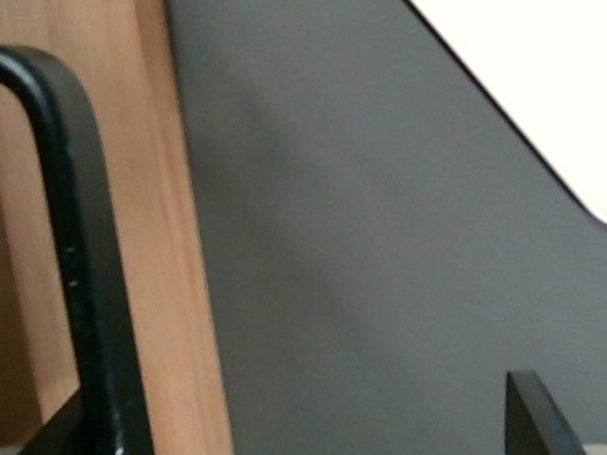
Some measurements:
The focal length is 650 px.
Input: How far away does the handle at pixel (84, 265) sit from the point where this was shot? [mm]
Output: 121
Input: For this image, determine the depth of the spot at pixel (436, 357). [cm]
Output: 41.3
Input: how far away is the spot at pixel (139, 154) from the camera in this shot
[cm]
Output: 24.6
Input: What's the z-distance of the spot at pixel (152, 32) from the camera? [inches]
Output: 14.7
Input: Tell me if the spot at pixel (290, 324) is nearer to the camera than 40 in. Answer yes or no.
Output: yes
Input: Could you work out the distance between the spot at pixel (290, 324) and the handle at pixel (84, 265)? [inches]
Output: 12.4
